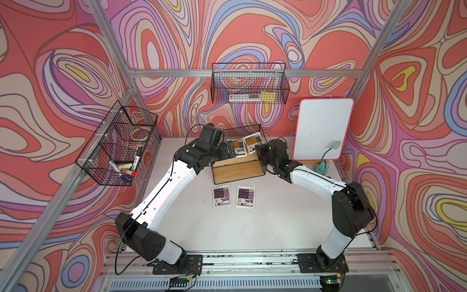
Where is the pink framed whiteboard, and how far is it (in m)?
(318, 127), 0.963 m
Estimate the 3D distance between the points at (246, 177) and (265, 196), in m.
0.151
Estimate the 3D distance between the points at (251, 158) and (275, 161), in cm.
23.8
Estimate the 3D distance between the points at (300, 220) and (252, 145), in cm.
43.4
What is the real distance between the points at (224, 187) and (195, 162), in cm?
50.5
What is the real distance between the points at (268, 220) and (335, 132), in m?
0.599
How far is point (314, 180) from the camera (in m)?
0.566
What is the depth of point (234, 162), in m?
0.885
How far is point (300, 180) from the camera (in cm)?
60.8
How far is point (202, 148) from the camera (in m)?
0.553
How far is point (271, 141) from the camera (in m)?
0.716
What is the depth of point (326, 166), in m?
0.960
